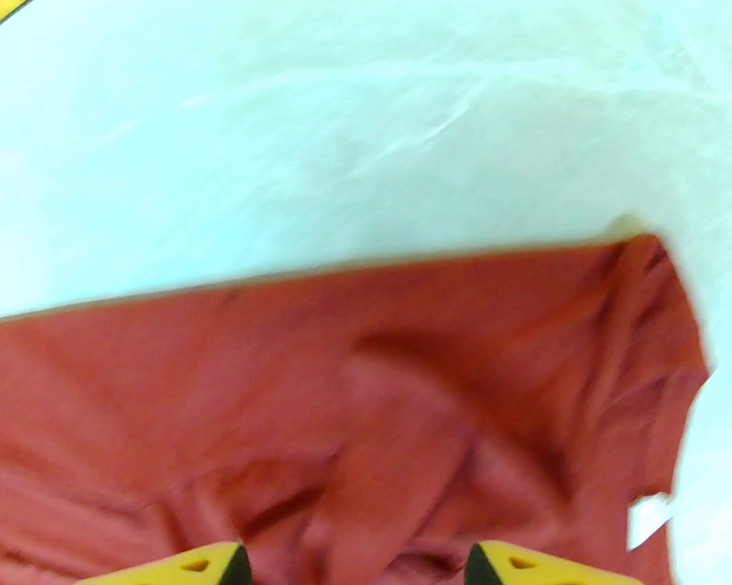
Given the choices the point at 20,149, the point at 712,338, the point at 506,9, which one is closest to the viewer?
the point at 712,338

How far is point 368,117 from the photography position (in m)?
0.222

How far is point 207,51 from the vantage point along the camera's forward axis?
24.2cm

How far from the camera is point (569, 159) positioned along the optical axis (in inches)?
8.12

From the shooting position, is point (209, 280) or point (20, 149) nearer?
point (209, 280)

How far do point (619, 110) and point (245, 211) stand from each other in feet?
0.673

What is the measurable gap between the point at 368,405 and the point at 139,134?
203mm

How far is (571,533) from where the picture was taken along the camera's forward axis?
18.2cm

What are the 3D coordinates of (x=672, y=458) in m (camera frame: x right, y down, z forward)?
(0.153, 0.079, 0.179)

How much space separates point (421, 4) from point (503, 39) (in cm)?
5.2

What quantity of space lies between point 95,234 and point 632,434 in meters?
0.306

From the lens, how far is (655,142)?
0.201m

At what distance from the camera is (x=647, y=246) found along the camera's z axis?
7.48 inches

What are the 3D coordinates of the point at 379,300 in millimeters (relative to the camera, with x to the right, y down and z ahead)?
(6, 4, 207)

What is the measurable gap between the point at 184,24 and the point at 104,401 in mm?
242

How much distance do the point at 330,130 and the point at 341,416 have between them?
0.455 ft

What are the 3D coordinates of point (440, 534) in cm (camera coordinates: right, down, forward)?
(3.5, 10.9, 18.7)

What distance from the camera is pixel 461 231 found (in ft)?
0.685

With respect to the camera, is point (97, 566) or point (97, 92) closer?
point (97, 566)

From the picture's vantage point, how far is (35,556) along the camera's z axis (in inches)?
8.55

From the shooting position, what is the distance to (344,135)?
22.2 centimetres

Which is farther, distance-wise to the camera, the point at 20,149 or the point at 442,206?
the point at 20,149

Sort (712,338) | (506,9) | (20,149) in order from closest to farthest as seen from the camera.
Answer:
(712,338), (506,9), (20,149)
